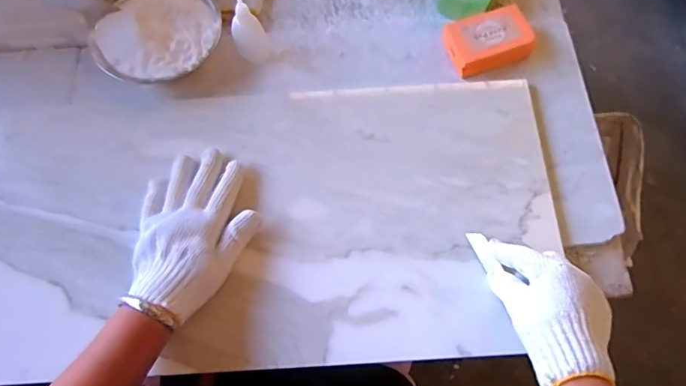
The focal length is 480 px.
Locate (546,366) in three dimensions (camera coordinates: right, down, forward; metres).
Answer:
(0.159, 0.135, 0.364)

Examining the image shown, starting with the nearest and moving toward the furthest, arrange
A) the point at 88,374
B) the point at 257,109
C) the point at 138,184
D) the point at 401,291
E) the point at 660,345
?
the point at 88,374 → the point at 401,291 → the point at 138,184 → the point at 257,109 → the point at 660,345

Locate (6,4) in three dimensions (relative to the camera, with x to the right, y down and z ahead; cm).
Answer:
(-39.3, -22.0, 58.5)

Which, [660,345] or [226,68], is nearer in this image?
[226,68]

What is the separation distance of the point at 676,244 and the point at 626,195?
29.66 inches

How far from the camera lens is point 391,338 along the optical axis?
462mm

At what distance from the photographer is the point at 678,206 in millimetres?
1276

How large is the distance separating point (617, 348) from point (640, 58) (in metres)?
0.903

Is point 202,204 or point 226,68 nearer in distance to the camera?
point 202,204

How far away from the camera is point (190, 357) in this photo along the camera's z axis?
0.459 meters

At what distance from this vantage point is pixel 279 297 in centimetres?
47.9

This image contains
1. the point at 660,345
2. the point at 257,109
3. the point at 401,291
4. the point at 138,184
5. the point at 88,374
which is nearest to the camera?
the point at 88,374

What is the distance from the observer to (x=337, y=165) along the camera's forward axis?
533mm

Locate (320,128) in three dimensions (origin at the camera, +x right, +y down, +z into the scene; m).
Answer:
(-0.026, -0.074, 0.558)

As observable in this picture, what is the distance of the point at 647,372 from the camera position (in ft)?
4.122

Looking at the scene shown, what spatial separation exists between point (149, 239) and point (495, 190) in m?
0.354

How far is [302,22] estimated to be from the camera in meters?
0.637

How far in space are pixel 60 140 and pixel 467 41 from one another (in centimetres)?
48.2

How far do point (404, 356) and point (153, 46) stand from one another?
0.437m

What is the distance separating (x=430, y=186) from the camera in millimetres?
512

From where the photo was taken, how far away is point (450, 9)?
0.599 m

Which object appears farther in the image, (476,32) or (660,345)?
(660,345)

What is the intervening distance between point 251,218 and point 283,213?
0.038 meters
